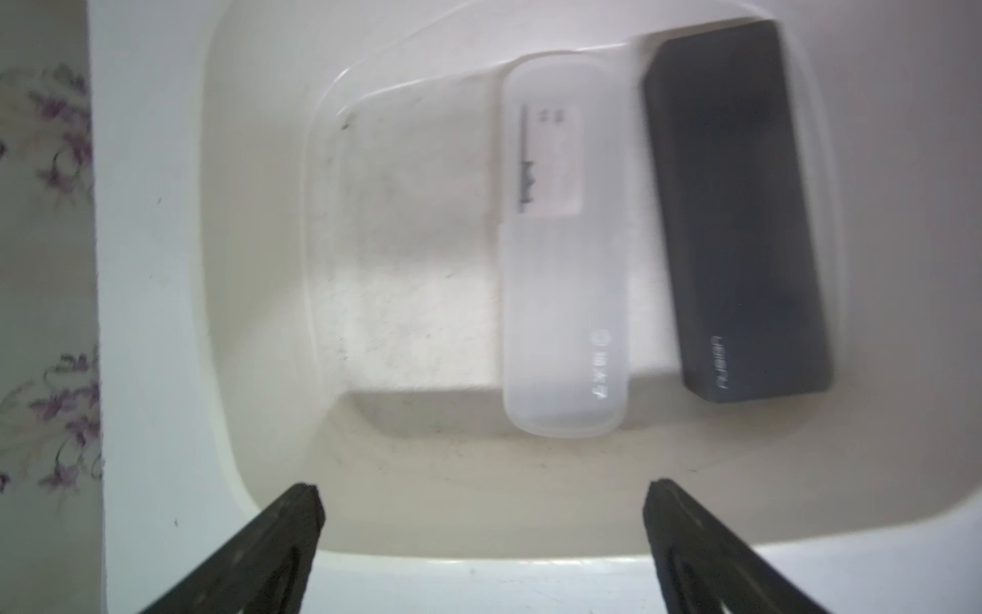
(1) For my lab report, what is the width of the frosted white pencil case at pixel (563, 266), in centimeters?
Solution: 8 cm
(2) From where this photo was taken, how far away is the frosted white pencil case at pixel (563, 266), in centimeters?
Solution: 23 cm
